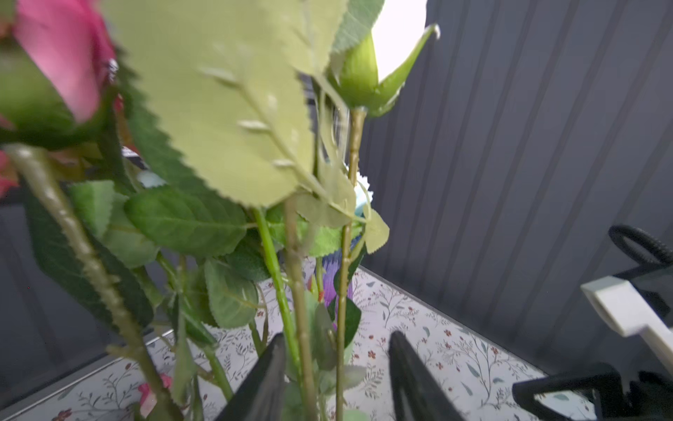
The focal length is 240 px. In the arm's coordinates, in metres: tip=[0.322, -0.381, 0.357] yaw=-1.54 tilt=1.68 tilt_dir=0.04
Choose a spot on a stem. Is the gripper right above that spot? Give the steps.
Stem: at (57, 200)
Spot straight below the gripper: below the image
Error right in the image ≈ -0.092 m
Error up in the image ≈ 0.001 m
Image right, in the arm's axes = (cos(yaw), sin(yaw)) = (cos(-1.54), sin(-1.54)) = (0.031, -1.000)
Image up, in the arm's axes = (-sin(yaw), cos(yaw)) = (1.000, 0.031)
Move = error right × image right + error up × image up = -0.092 × (0.031, -1.000) + 0.001 × (1.000, 0.031) = (-0.002, 0.092) m
New position = tip + move = (0.322, -0.381) + (-0.002, 0.092) = (0.320, -0.289) m
Length of the move = √((-0.002)² + 0.092²) = 0.092 m
Lined up (within 0.02 m)? 0.092 ≥ 0.02, so no
